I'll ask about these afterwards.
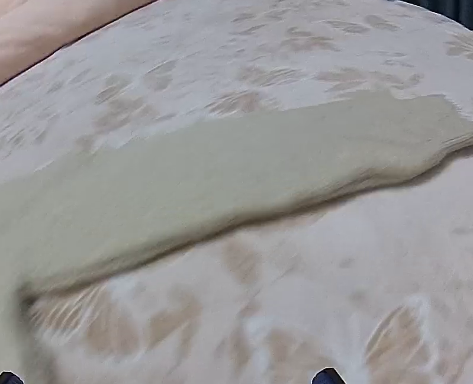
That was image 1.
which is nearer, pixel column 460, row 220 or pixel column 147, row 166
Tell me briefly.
Should be pixel column 460, row 220.
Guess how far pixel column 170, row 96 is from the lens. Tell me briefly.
45 cm or so.
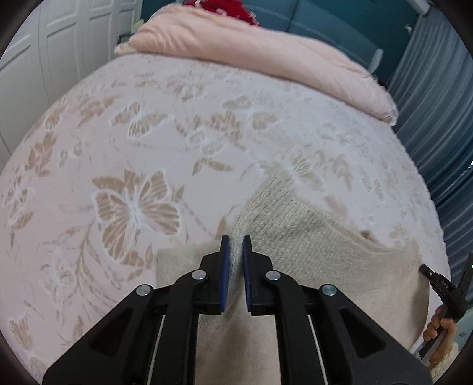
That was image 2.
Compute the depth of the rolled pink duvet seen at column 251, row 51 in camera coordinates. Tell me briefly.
That's 57 cm.
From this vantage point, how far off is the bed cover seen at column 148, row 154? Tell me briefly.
It's 27 cm away.
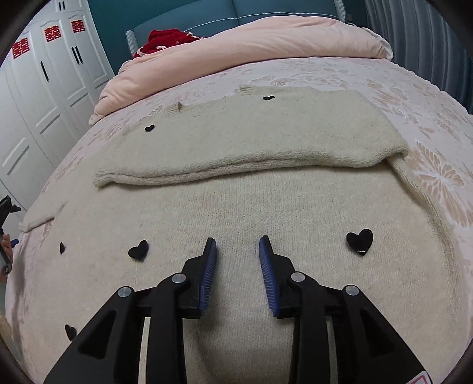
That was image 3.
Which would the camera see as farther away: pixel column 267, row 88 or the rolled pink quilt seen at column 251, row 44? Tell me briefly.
The rolled pink quilt seen at column 251, row 44 is farther.
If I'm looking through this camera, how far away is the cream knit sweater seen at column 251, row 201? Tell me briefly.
It's roughly 14 cm from the lens.
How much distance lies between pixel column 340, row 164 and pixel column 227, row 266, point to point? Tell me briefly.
Estimated: 13 cm.
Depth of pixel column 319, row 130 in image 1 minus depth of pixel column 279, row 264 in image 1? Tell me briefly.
Just about 11 cm.
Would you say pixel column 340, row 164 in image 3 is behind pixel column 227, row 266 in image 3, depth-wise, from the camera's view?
yes
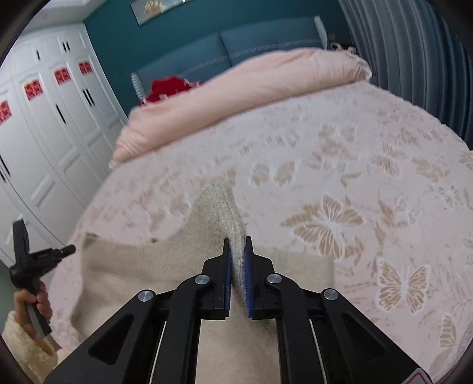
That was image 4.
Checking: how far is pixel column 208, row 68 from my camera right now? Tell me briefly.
Roughly 136 cm from the viewpoint.
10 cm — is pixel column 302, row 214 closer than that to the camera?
no
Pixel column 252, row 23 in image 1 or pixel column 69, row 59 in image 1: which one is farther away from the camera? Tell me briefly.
Pixel column 69, row 59 in image 1, it's more distant.
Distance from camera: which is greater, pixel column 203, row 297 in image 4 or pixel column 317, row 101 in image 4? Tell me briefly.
Pixel column 317, row 101 in image 4 is further away.
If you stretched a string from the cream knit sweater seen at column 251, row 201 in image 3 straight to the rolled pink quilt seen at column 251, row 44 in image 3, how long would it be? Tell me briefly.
Just about 78 cm.
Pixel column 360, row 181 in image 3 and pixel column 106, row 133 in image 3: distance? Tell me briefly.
Around 65 cm.
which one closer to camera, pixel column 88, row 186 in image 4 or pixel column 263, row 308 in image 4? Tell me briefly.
Pixel column 263, row 308 in image 4, I think.
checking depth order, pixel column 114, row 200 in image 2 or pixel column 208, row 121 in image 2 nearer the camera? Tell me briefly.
Pixel column 114, row 200 in image 2 is the nearer one.
